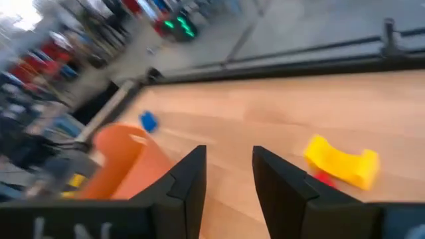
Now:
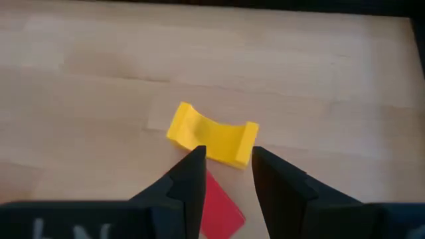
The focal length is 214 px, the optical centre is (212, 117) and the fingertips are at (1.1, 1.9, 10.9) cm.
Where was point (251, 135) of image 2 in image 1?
[370, 161]
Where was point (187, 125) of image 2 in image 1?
[320, 151]
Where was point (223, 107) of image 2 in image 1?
[350, 142]
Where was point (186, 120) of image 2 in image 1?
[319, 147]
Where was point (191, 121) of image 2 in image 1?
[323, 149]
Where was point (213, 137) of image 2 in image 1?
[340, 162]
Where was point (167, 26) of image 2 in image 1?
[312, 89]
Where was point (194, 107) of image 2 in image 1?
[327, 140]
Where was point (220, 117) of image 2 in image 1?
[347, 150]
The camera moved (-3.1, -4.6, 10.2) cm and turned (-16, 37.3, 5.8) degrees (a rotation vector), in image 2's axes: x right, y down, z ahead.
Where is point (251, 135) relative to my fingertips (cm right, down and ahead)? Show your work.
Same point in image 1: (370, 161)
Lens distortion: small
Corrected for the turn = (370, 161) rotated by (16, -37.3, -5.8) degrees = (208, 90)
Parallax in y = 90 - 135 = -45 px
Pixels from centre = 90 - 117 = -27 px
Depth = (focal length × move down - pixels from centre × move ahead) / parallax = (214 × (-4.6) - (-27) × 10.2) / (-45) = (-984.4 - (-275.4)) / (-45) = -709 / (-45) = 15.8 cm
Right of the camera = (x - centre x) × depth / focal length = (251 - 212) × 15.8 / 214 = 2.9 cm
Down from the camera = (y - centre y) × depth / focal length = (135 - 117) × 15.8 / 214 = 1.3 cm
From the fingertips = (right, down, depth) - fingertips = (2.9, 1.3, 15.8) - (1.1, 1.9, 10.9) = (1.8, -0.6, 4.9) cm
If I closed now, would that point be between the fingertips? no
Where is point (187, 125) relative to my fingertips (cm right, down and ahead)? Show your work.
Same point in image 1: (320, 151)
Lens distortion: small
Corrected for the turn = (320, 151) rotated by (16, -37.3, -5.8) degrees = (171, 85)
Parallax in y = 85 - 125 = -40 px
Pixels from centre = 85 - 117 = -32 px
Depth = (focal length × move down - pixels from centre × move ahead) / parallax = (214 × (-4.6) - (-32) × 10.2) / (-40) = (-984.4 - (-326.4)) / (-40) = -658 / (-40) = 16.4 cm
Right of the camera = (x - centre x) × depth / focal length = (187 - 212) × 16.4 / 214 = -1.9 cm
Down from the camera = (y - centre y) × depth / focal length = (125 - 117) × 16.4 / 214 = 0.6 cm
From the fingertips = (right, down, depth) - fingertips = (-1.9, 0.6, 16.4) - (1.1, 1.9, 10.9) = (-3.0, -1.3, 5.5) cm
If I closed now, would that point be between the fingertips? no
